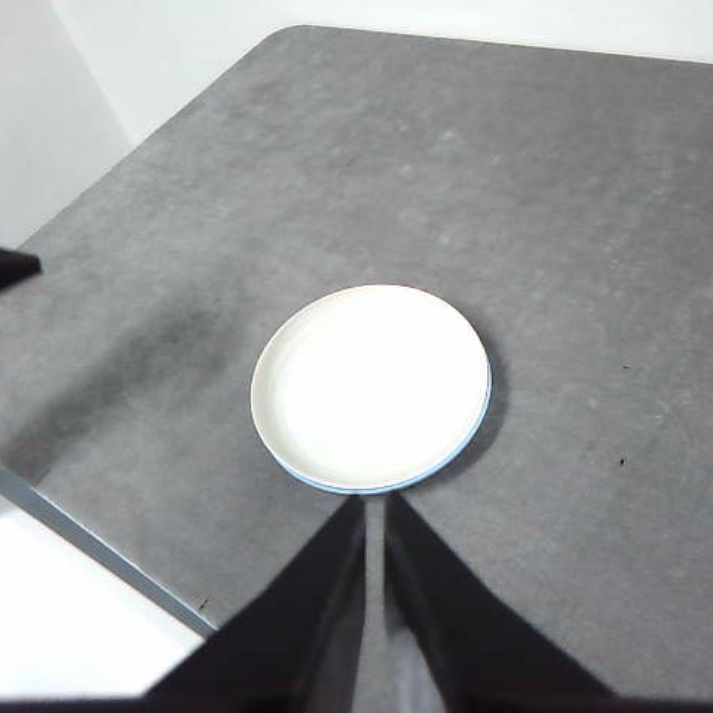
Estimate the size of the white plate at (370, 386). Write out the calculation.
Actual size ≈ 20.0 cm
Opposite edges: (263, 442), (476, 336)
Apparent size = √((476 − 263)² + (442 − 336)²) = 238 px
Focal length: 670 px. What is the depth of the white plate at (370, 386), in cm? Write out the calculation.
Depth = focal length × actual size / apparent size = 670 × 20.0 / 238 = 56.3 cm
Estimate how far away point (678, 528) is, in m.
0.460
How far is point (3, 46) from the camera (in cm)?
127.2
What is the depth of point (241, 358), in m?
0.650
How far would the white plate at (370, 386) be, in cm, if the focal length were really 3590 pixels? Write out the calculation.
Depth = focal length × actual size / apparent size = 3590 × 20.0 / 238 = 301.7 cm
